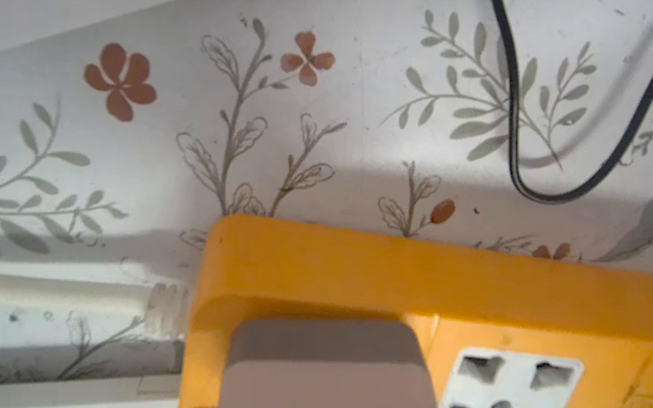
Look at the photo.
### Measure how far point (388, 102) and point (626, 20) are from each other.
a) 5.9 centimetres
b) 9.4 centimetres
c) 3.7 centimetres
a

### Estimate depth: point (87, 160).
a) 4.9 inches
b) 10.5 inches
a

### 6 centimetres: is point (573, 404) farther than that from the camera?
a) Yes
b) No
a

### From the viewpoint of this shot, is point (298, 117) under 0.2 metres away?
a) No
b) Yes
b

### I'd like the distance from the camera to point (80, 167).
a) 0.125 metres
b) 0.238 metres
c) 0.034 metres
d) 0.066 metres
a

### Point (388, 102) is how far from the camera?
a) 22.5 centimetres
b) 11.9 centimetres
b

